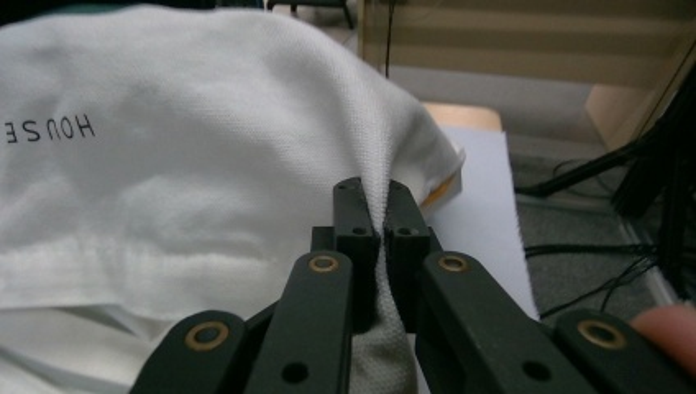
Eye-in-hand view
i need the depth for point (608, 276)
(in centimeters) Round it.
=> 110 cm
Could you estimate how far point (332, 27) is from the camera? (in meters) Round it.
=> 3.28 m
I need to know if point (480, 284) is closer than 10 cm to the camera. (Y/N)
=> Y
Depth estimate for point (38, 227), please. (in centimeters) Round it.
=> 19 cm
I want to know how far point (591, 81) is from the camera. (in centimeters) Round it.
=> 140 cm
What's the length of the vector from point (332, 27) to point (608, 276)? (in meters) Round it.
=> 2.99 m
